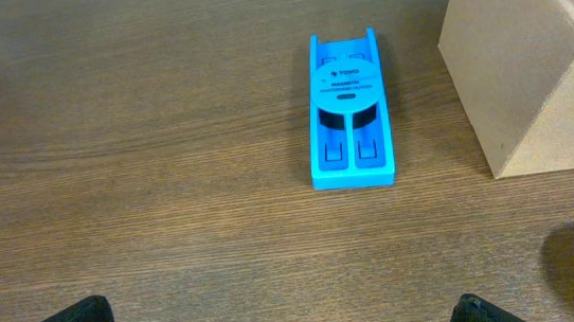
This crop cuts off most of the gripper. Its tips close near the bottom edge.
Going by the hand-eye camera, the hand must shift toward the box at (533, 50) up.
The distance from the camera to the blue magnetic whiteboard duster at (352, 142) is 22.4 cm.
The along-axis distance from the fingertips to the box at (533, 50) works out to 10.7 cm.
Aligning the TCP with the blue magnetic whiteboard duster requires a shift to the right.
I need to move sideways to line up with the box at (533, 50), and the move is 12.0 cm to the right.
